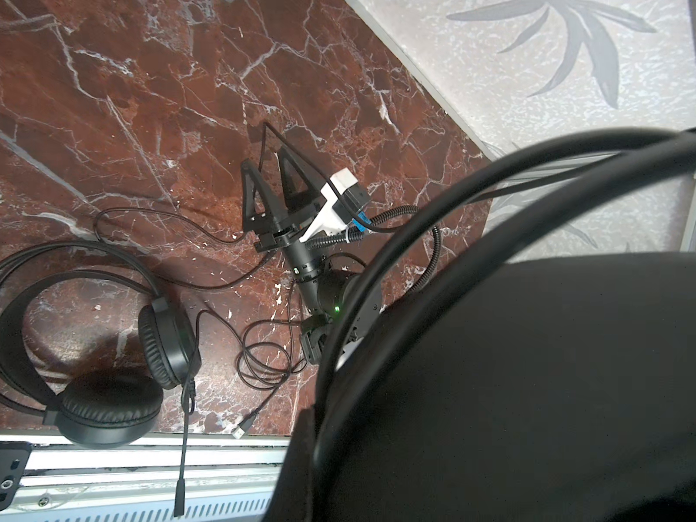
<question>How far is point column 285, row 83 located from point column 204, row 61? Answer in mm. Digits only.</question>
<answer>119</answer>
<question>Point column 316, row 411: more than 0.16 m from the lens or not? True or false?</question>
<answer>false</answer>
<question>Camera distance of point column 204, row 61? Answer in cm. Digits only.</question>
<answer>38.4</answer>
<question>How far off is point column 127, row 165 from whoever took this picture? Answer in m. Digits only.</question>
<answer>0.347</answer>
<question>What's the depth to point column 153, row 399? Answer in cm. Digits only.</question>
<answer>33.1</answer>
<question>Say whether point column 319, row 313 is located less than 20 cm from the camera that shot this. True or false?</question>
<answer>false</answer>
